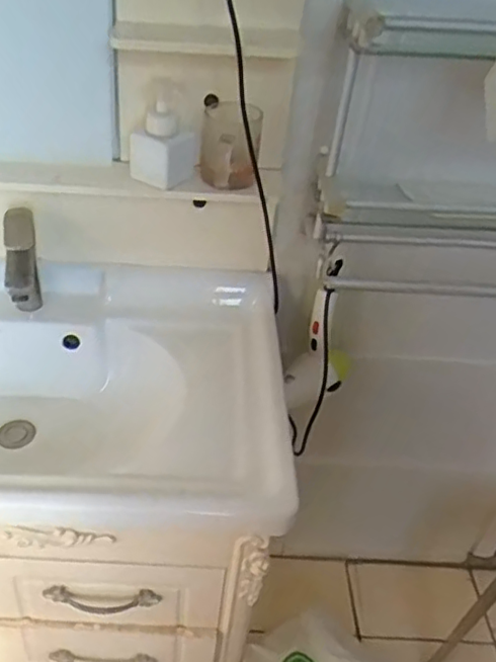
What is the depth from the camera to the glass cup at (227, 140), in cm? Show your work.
Opposite edges: (231, 101), (231, 190)
True span across the line of sight ≈ 12.1 cm
Apparent span = 190 - 101 = 89 px
Focal length ≈ 630 px
Depth = focal length * true span / apparent span = 630 * 12.1 / 89 = 85.7 cm
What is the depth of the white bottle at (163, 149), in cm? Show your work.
Opposite edges: (162, 97), (162, 189)
True span across the line of sight ≈ 12.7 cm
Apparent span = 189 - 97 = 92 px
Depth = focal length * true span / apparent span = 630 * 12.7 / 92 = 87.0 cm
